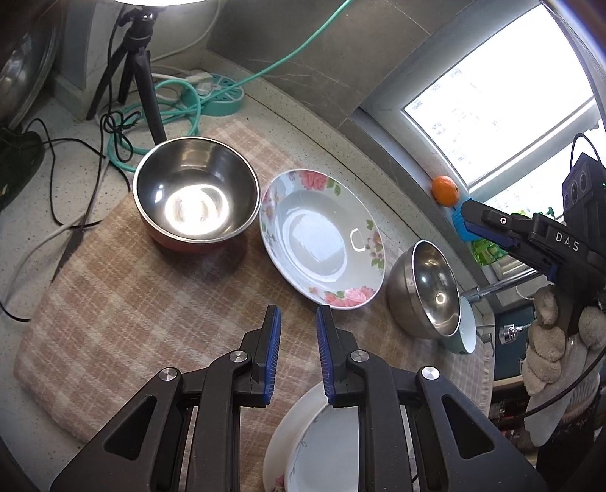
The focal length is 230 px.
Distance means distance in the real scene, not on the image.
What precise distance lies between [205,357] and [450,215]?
596 mm

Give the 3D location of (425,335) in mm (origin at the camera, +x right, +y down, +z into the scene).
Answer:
(169, 113, 263)

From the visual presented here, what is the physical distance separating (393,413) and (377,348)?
0.25m

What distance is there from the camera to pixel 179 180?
197 millimetres

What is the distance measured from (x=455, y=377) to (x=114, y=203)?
65.1 cm

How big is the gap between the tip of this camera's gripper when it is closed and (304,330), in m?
0.12

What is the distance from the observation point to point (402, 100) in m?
0.41

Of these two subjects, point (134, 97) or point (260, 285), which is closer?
point (260, 285)

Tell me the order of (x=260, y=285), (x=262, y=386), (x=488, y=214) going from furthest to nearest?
(x=260, y=285)
(x=488, y=214)
(x=262, y=386)

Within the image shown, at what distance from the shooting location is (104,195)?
0.20 m

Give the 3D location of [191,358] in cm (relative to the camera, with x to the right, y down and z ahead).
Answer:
(-9.3, 9.2, 17.0)

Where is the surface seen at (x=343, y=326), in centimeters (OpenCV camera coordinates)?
(5.2, 8.8, 26.1)

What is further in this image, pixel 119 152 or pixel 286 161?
pixel 286 161

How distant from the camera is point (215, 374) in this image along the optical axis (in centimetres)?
6.8

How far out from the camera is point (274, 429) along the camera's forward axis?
17.6 centimetres

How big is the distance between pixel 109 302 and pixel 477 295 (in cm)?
60.7

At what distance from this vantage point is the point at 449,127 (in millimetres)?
428

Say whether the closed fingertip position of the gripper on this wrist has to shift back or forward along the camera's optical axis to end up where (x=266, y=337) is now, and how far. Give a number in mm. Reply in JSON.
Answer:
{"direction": "back", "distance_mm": 37}

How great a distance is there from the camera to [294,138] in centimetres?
41.4

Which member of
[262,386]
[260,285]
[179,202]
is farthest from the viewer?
[260,285]

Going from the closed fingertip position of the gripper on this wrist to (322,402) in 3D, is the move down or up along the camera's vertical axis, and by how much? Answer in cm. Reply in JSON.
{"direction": "down", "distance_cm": 9.6}

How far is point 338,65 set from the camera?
0.32 metres

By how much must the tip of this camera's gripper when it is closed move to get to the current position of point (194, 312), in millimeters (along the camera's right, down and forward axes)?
(-93, 19, 58)

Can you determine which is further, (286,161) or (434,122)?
(434,122)

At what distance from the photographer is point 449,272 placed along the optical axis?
1.073 ft

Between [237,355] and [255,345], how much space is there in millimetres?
11

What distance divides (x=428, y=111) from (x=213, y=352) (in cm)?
62.7
